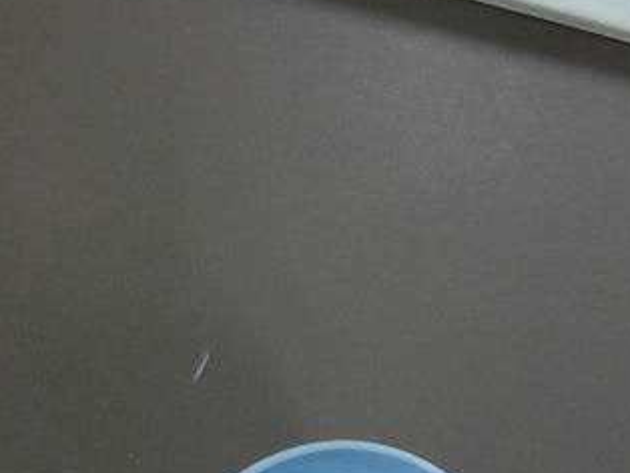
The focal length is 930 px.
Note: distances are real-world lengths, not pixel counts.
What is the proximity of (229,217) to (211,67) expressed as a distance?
1.97 inches

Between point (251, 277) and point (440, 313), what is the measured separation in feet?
0.196

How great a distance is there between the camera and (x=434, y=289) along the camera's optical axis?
0.290 m

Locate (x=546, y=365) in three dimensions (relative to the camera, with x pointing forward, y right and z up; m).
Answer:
(0.292, 0.072, -0.040)

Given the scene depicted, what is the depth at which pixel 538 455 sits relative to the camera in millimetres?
282

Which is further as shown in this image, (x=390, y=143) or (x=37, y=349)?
(x=390, y=143)

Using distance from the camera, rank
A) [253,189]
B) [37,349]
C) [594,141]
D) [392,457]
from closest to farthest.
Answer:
[392,457] → [37,349] → [253,189] → [594,141]

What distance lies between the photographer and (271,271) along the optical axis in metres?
0.279

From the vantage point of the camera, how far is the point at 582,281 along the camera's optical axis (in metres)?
0.304

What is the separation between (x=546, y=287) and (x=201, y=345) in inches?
4.42

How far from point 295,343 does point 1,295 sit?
8.4 centimetres

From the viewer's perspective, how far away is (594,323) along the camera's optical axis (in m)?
0.300

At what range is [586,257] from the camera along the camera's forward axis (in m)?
0.306

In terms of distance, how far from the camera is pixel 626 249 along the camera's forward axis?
311 millimetres

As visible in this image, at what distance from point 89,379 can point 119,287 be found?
0.027 meters

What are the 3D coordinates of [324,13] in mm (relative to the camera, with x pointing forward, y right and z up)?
(310, 3, 74)

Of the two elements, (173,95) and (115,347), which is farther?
(173,95)

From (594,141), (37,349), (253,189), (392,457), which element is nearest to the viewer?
(392,457)

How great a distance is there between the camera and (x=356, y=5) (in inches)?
12.36

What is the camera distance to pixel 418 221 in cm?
29.6

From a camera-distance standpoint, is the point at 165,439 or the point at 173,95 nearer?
the point at 165,439

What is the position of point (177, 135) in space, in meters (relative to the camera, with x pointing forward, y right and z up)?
(0.285, -0.042, 0.031)
